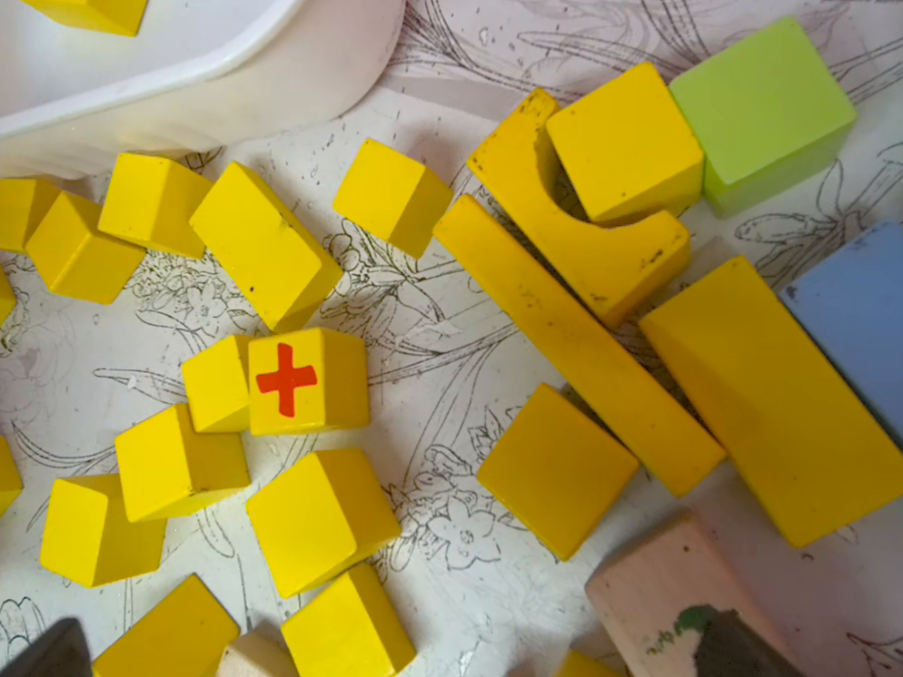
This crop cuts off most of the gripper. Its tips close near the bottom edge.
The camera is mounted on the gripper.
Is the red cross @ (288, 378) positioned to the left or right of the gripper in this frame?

Left

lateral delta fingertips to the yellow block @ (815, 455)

Right 9.8 centimetres

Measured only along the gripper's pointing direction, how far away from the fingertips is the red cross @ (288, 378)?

About 9.8 centimetres

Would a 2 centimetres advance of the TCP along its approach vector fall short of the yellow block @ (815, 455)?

Yes

